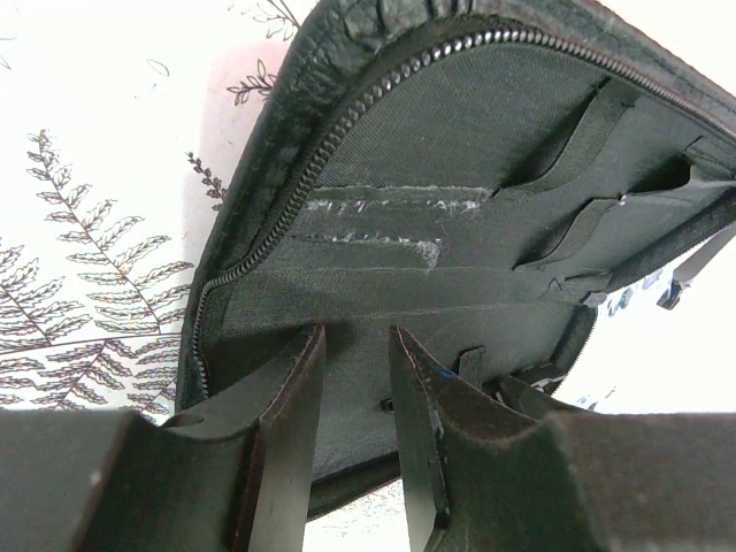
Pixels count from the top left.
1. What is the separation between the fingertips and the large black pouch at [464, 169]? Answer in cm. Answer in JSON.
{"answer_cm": 6.2}
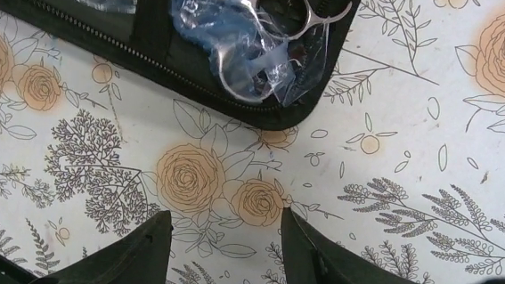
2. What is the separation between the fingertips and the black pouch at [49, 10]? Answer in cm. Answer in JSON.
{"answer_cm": 15.2}
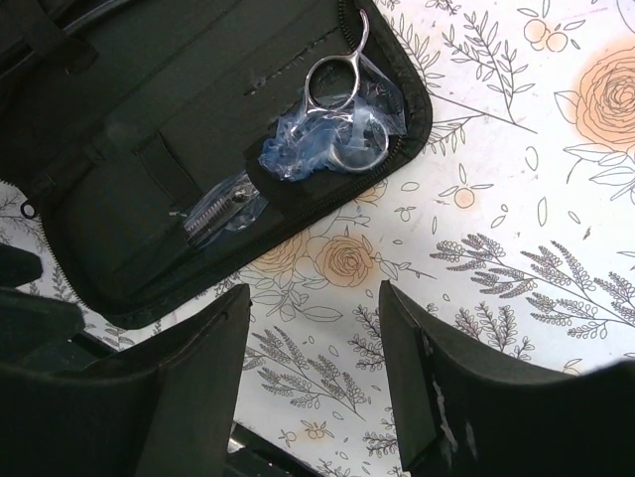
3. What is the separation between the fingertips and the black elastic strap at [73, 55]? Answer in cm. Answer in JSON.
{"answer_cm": 16.3}
